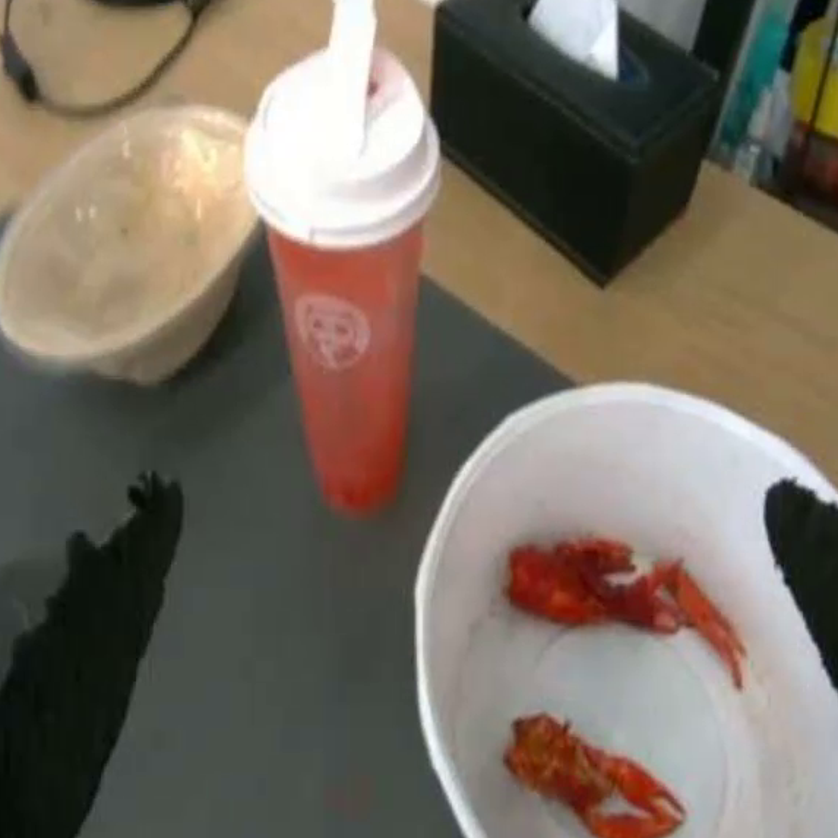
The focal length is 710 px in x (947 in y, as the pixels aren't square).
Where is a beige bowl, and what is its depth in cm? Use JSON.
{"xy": [110, 258], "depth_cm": 50.5}
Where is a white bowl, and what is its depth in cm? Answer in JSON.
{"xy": [623, 477], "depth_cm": 41.4}
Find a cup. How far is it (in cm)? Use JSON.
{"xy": [347, 302], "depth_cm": 33.4}
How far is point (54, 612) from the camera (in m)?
0.084
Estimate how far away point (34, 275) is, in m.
0.454
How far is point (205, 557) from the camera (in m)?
0.428
